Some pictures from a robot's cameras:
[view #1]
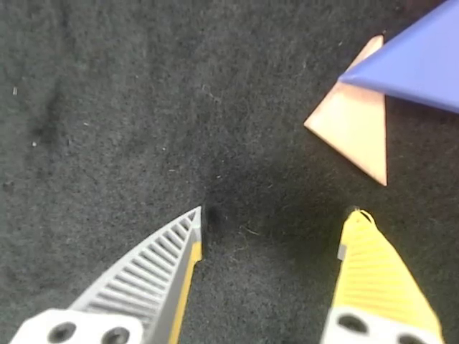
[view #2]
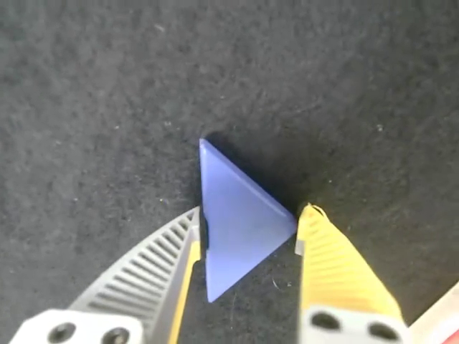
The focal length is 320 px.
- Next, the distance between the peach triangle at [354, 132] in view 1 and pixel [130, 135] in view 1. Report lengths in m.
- They're about 0.081 m apart.
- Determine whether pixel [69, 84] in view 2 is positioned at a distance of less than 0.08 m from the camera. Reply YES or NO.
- NO
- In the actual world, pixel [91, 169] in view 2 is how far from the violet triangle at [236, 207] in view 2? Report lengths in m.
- ~0.051 m
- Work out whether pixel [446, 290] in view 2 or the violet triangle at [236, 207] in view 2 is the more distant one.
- Pixel [446, 290] in view 2 sits farther back.
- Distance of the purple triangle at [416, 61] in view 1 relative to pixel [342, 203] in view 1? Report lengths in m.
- About 0.055 m, straight-line.
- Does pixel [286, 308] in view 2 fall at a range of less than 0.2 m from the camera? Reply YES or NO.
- YES
